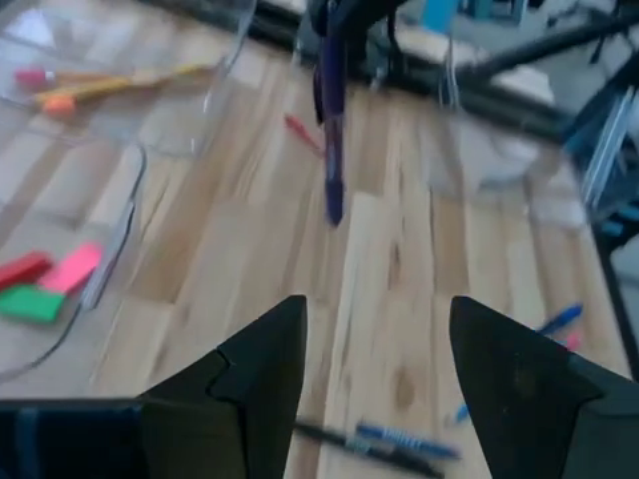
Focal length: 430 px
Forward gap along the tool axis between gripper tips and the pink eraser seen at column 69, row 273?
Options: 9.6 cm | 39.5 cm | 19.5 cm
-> 19.5 cm
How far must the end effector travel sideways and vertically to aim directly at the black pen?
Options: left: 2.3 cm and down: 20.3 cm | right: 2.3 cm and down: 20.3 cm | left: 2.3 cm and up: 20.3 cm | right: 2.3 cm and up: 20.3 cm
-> right: 2.3 cm and down: 20.3 cm
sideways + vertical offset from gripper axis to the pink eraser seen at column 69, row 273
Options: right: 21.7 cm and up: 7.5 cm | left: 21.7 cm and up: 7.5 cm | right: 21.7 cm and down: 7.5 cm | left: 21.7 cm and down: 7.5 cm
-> left: 21.7 cm and down: 7.5 cm
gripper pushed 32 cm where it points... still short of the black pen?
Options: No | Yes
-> No
